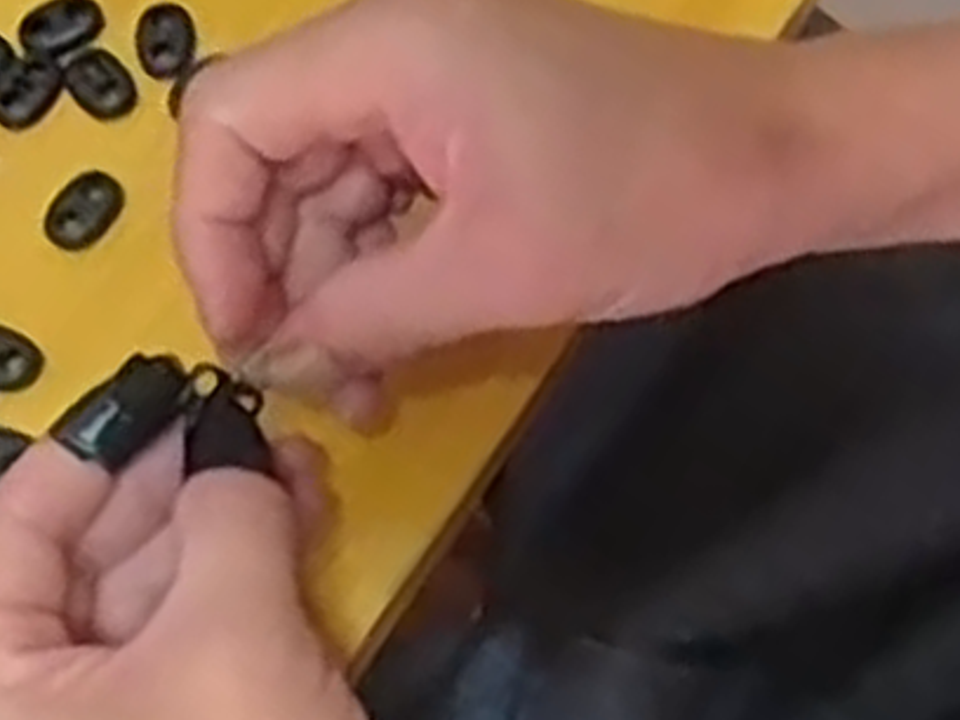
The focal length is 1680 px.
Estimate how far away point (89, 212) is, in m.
0.409
